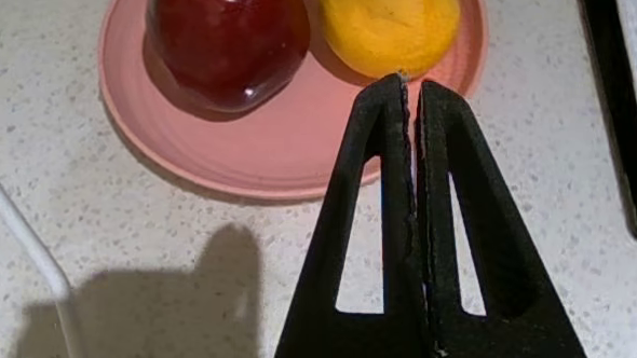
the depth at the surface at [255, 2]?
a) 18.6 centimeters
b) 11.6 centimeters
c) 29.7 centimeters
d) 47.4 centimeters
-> c)
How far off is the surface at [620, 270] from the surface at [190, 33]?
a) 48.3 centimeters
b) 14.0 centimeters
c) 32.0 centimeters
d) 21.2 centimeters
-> d)
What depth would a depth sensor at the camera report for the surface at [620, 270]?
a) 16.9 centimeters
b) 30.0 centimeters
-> b)
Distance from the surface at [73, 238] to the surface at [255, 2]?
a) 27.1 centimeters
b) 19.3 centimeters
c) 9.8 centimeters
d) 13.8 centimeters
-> d)
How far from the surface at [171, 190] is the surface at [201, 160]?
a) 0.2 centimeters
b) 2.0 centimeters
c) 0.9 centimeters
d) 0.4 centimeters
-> b)
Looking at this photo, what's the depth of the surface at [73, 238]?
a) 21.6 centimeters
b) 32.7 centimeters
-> b)
